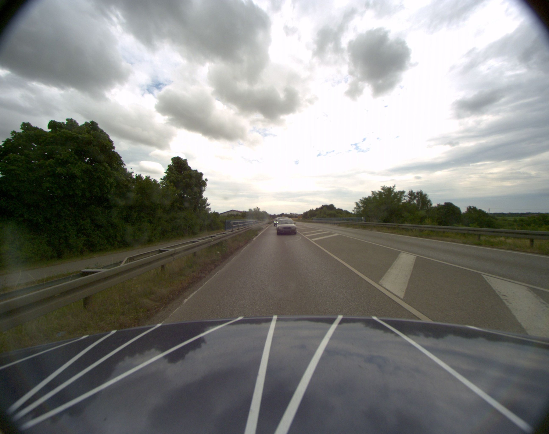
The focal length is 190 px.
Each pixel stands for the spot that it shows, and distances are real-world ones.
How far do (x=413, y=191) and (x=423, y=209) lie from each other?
3354mm

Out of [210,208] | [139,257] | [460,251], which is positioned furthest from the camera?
[210,208]

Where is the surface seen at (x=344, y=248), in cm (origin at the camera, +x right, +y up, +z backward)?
(345, -148, -961)

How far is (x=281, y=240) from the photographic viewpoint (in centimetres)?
1357

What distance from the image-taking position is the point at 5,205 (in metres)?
8.29

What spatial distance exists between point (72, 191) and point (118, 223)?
263 centimetres

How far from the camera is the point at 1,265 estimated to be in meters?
7.63

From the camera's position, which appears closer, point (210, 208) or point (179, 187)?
point (179, 187)

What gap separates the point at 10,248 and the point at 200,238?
9293 millimetres

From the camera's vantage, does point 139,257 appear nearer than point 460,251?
No

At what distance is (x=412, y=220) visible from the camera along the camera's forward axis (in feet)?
61.4

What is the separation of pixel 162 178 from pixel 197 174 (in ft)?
9.98

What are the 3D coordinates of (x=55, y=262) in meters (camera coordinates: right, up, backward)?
(-10.00, -1.97, -8.77)

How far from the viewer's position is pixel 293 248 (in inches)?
397

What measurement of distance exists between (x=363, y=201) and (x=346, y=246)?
17470 mm

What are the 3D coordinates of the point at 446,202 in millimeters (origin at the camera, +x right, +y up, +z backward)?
(59461, 5950, -67148)

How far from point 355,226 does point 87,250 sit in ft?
82.3

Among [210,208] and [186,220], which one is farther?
[210,208]

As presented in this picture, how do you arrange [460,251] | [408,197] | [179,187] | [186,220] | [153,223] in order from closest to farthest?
[460,251] < [153,223] < [186,220] < [179,187] < [408,197]

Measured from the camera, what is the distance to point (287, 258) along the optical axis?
782cm

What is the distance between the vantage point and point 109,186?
11.6 m

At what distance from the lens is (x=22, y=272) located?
740cm

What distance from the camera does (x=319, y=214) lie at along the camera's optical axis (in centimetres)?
7361
